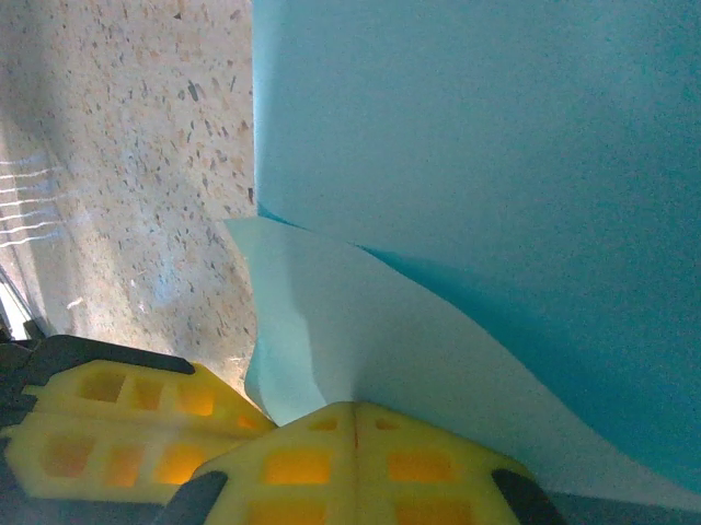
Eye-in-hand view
Which has the larger distance to the camera, the surface at <420, 218> or the surface at <49, 165>?
The surface at <49, 165>.
How far off is the surface at <387, 245> from whoever took this picture? I need it in centimetres.
7.2 centimetres.
what depth is the surface at <298, 509> at
I need it in centimetres.
5.9 centimetres.
Say the depth of the surface at <311, 465>. I need it in centimetres.
7.0 centimetres.
Which one's nearer, the surface at <256, 359> or the surface at <351, 234>?
The surface at <351, 234>.
